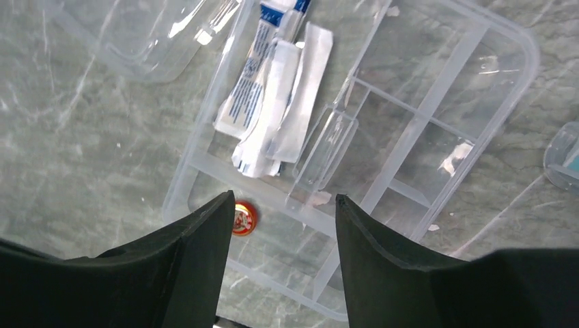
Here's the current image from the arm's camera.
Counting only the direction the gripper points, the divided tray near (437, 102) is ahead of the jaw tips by 6.6 centimetres.
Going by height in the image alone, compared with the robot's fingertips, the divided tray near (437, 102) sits higher.
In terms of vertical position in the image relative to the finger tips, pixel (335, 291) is further down.
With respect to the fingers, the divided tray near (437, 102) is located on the right.
